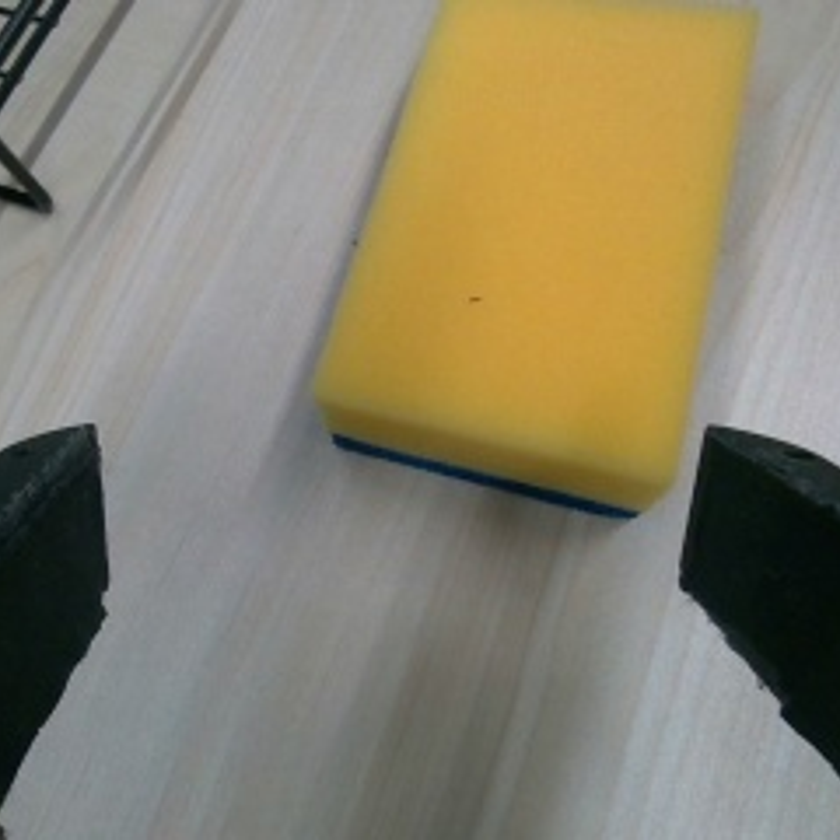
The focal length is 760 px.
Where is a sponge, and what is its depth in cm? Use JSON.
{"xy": [540, 264], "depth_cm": 14.9}
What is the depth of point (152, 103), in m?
0.222
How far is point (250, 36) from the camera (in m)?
0.225
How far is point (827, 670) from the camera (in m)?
0.075
